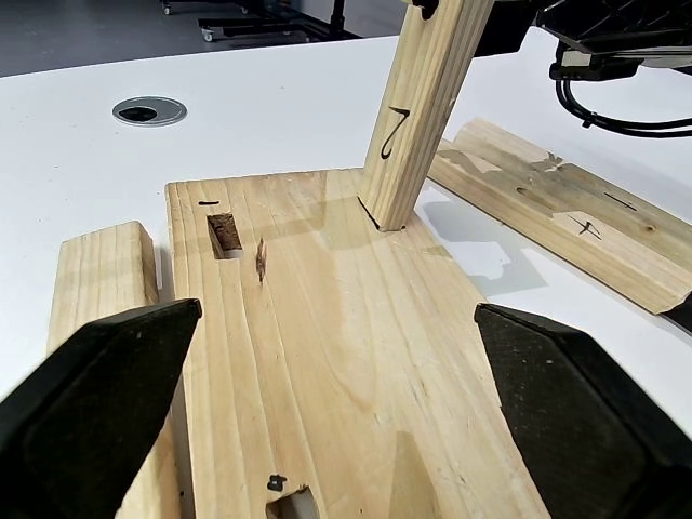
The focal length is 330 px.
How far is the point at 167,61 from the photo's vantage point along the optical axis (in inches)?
14.54

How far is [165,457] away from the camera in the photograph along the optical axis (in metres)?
0.11

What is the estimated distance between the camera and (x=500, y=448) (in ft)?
0.40

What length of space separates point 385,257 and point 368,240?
1.5cm

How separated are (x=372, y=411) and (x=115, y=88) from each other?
37.9 centimetres

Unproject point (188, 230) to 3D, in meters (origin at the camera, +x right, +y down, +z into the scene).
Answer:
(-0.082, -0.027, 0.171)

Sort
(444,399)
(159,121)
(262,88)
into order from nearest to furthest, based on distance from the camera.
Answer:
1. (444,399)
2. (159,121)
3. (262,88)

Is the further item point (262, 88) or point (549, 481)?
point (262, 88)

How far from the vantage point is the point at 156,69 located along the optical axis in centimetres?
35.0

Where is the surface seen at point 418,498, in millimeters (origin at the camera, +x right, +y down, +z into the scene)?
(24, 70, 107)

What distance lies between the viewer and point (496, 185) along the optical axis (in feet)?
0.80

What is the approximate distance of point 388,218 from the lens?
0.19 m

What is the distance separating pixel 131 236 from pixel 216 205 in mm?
45

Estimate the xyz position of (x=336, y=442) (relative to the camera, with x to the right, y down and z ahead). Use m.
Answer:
(-0.003, 0.055, 0.114)

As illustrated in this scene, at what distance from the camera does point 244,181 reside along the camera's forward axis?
0.663ft

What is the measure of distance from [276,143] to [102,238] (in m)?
0.17

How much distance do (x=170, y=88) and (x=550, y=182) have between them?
0.36 m

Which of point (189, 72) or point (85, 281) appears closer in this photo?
point (85, 281)

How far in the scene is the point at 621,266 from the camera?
0.661ft

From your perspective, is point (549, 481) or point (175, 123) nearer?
point (549, 481)

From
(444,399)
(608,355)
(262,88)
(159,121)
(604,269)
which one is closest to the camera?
(608,355)

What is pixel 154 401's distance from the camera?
0.07 m

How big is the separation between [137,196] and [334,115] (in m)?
0.21
